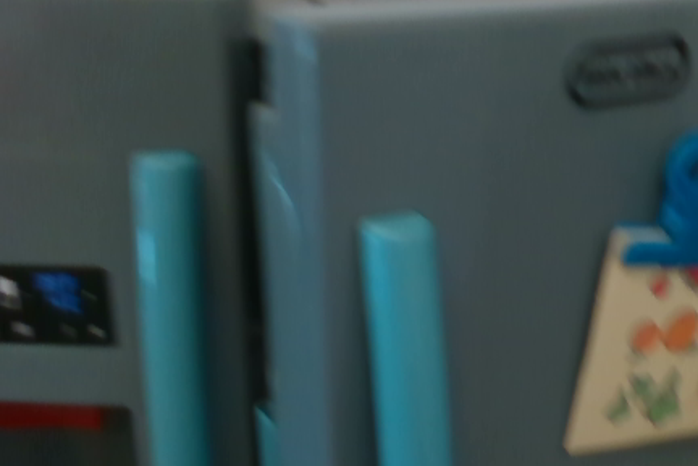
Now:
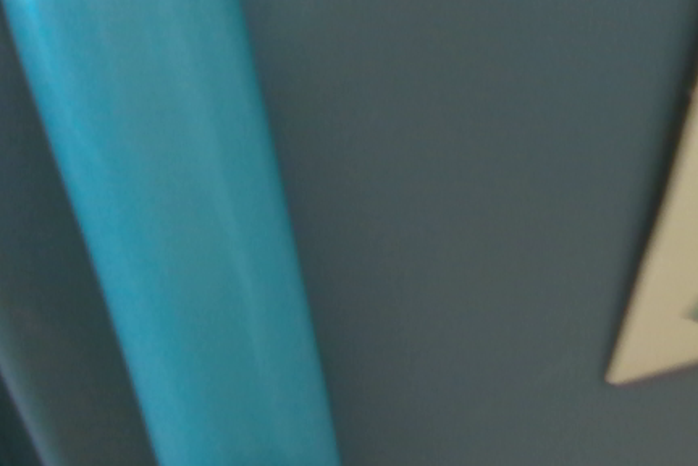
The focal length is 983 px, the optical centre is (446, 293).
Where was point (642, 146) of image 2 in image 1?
[576, 320]
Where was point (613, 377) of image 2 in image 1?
[569, 448]
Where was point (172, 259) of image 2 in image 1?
[400, 324]
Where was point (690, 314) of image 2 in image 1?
[605, 413]
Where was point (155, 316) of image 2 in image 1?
[391, 346]
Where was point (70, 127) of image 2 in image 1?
[376, 275]
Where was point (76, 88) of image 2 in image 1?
[381, 262]
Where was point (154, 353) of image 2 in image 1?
[387, 362]
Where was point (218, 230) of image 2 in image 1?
[417, 315]
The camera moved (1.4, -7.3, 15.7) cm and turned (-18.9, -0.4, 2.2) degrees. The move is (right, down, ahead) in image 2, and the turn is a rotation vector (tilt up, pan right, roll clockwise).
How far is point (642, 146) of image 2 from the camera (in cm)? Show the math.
Match in image 1: (576, 320)
Lens distortion: small
With the camera's turn undone = (576, 320) rotated by (18.9, 0.4, -2.2) degrees = (584, -19)
Disparity in y = -19 - 146 = -165 px
Pixels from centre = -19 - 293 = -312 px
Depth = (focal length * move down - pixels from centre * move ahead) / disparity = (983 * (-7.3) - (-312) * 15.7) / (-165) = (-7175.9 - (-4898.4)) / (-165) = -2277.5 / (-165) = 13.8 cm
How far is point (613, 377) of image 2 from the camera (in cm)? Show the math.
Match in image 1: (569, 448)
Lens distortion: small
With the camera's turn undone = (569, 448) rotated by (18.9, 0.4, -2.2) degrees = (576, 116)
Disparity in y = 116 - 377 = -261 px
Pixels from centre = 116 - 293 = -177 px
Depth = (focal length * move down - pixels from centre * move ahead) / disparity = (983 * (-7.3) - (-177) * 15.7) / (-261) = (-7175.9 - (-2778.9)) / (-261) = -4397 / (-261) = 16.8 cm
